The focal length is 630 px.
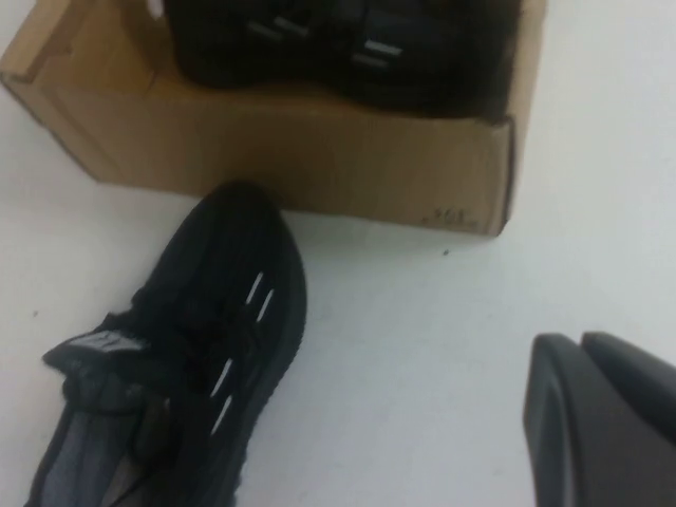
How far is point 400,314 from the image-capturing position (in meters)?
0.404

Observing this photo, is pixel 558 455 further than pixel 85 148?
No

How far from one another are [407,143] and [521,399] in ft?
0.530

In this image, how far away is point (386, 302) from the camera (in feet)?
1.343

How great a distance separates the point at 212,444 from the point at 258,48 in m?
0.300

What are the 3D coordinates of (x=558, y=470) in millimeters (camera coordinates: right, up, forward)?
(36, -33, 101)

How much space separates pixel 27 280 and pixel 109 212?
2.96 inches

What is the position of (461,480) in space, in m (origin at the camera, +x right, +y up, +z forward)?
(0.073, -0.122, 0.355)

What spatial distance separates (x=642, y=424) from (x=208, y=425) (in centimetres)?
27.6

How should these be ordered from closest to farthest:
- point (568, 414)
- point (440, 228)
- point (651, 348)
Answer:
point (568, 414) < point (651, 348) < point (440, 228)

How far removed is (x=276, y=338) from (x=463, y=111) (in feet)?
0.686

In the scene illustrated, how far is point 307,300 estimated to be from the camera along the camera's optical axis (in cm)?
42.1

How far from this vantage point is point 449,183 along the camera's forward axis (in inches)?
14.33

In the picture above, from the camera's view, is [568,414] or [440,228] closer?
[568,414]

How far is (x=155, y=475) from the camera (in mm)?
369

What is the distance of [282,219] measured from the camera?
43.0cm

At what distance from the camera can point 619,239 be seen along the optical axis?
1.314 feet

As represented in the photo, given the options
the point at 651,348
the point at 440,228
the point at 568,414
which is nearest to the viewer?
the point at 568,414

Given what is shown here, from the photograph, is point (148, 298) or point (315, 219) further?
point (315, 219)

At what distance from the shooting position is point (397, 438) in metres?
0.371

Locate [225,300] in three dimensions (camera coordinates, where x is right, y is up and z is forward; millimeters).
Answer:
(-62, -24, 379)

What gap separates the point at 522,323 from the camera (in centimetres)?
38.7

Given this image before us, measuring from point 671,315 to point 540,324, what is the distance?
7.3 centimetres
